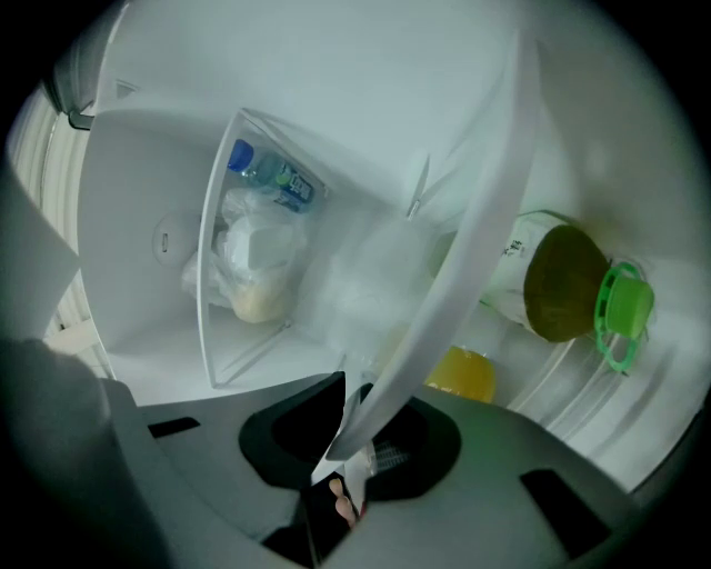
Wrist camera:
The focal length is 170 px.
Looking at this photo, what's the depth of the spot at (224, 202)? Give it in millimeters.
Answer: That's 206 millimeters.
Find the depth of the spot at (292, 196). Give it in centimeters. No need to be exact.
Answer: I'd estimate 27 centimeters.
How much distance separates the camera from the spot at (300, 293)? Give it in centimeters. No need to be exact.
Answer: Around 46 centimeters.
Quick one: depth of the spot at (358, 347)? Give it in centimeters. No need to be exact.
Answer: It's about 45 centimeters away.
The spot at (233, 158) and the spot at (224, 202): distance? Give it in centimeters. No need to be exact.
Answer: I'd say 8 centimeters.
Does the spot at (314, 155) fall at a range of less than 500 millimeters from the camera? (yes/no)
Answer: Yes
